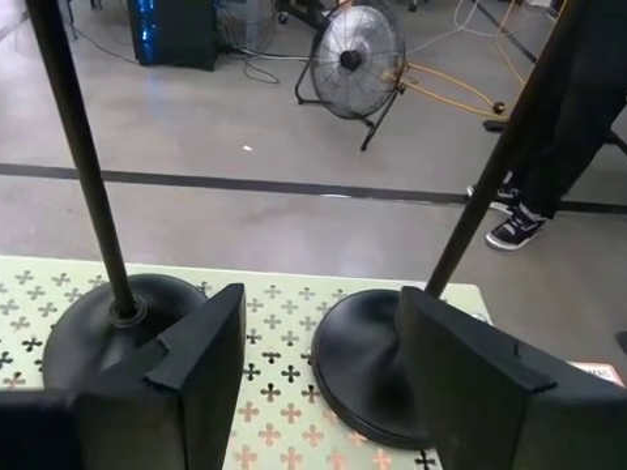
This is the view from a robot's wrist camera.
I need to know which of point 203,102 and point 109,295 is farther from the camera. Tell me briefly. Point 203,102 is further.
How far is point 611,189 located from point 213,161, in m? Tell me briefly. I'd say 1.90 m.
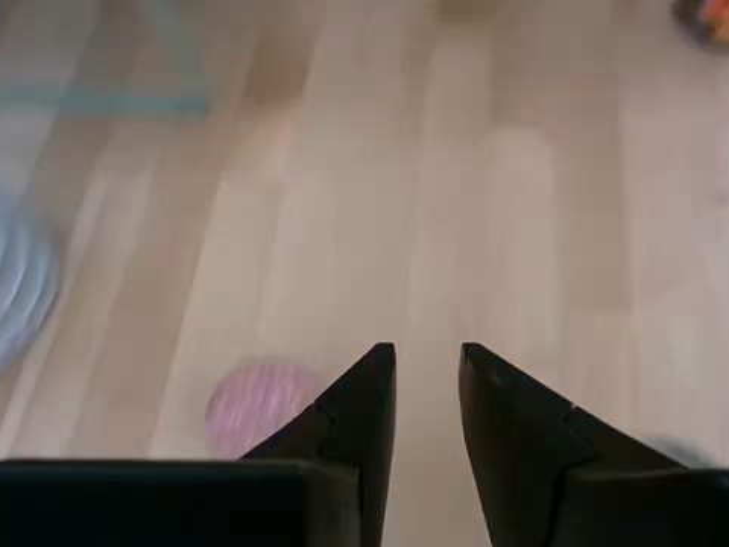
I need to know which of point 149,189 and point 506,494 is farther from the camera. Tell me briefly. Point 149,189 is further.
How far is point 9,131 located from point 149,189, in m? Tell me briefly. I'd say 0.13 m.
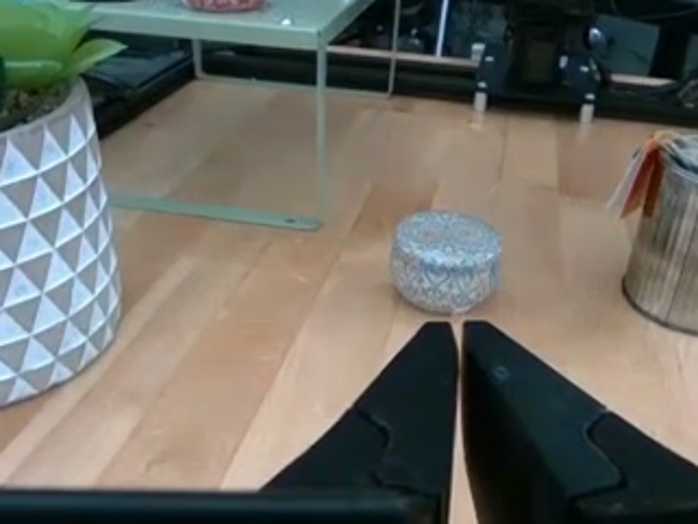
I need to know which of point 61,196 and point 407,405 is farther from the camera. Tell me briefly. Point 61,196 is further.
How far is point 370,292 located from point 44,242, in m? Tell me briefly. I'd say 0.18 m.
